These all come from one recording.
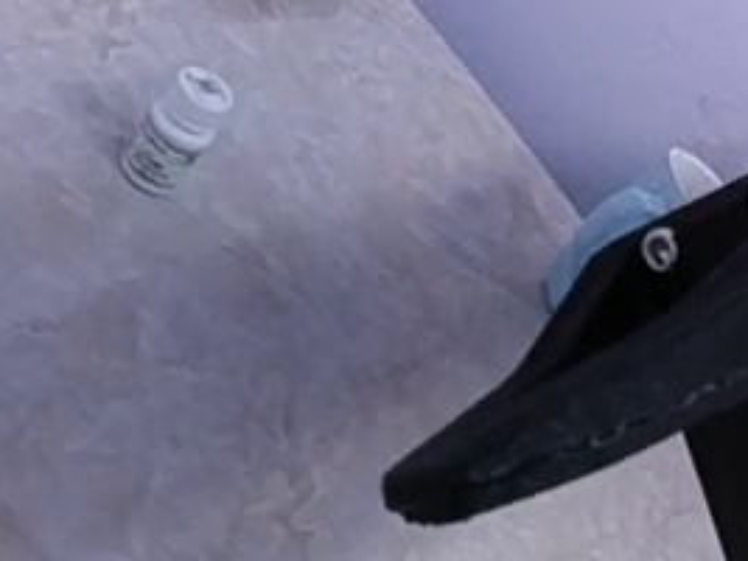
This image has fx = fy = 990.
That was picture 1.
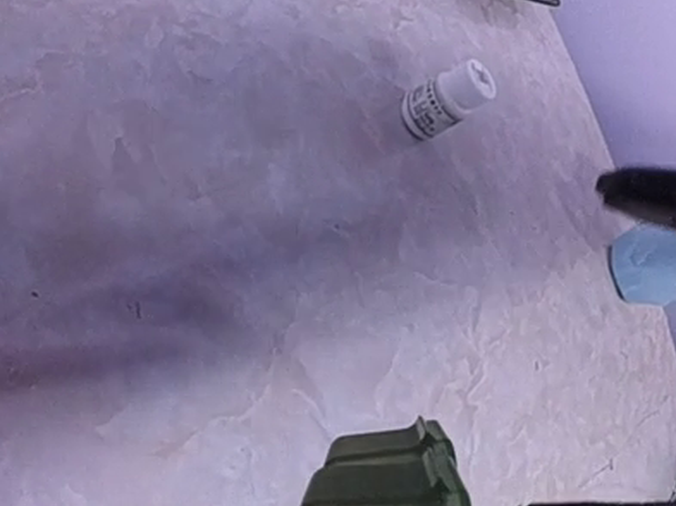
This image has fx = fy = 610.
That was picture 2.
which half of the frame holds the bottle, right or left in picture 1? Left.
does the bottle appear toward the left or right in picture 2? Right.
